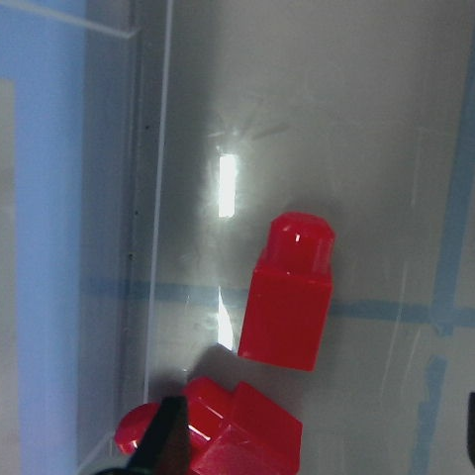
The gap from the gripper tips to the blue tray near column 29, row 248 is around 11.2cm.
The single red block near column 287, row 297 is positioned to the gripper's left.
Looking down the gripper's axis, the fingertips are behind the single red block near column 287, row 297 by 1.7cm.
